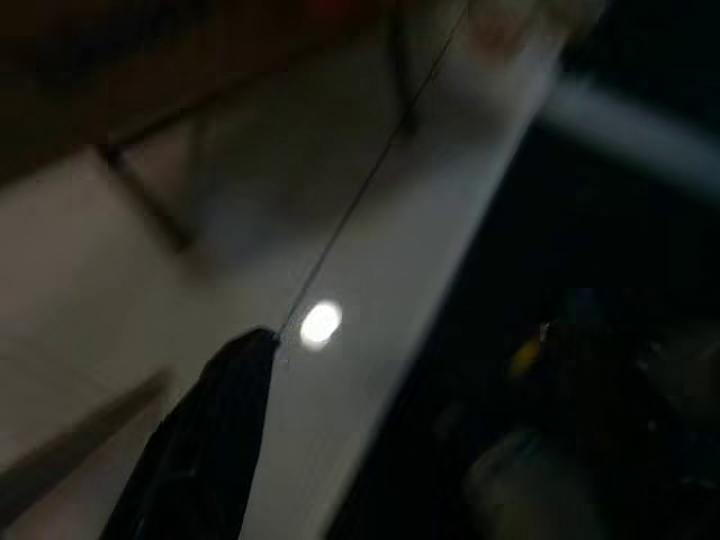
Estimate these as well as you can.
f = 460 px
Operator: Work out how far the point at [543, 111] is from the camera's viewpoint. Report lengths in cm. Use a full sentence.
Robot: The point at [543, 111] is at a depth of 89.2 cm.
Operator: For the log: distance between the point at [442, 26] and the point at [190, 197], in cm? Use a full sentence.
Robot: The point at [442, 26] and the point at [190, 197] sit about 58.2 cm from each other.
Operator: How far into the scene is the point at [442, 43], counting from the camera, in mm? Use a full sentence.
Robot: Relative to the camera, the point at [442, 43] sits at a depth of 886 mm.
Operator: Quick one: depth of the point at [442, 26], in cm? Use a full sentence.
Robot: The range from the camera to the point at [442, 26] is 89.1 cm.
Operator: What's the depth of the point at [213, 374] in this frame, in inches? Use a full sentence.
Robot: The distance from the camera to the point at [213, 374] is 3.6 in.
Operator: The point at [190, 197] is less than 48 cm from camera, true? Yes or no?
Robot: No
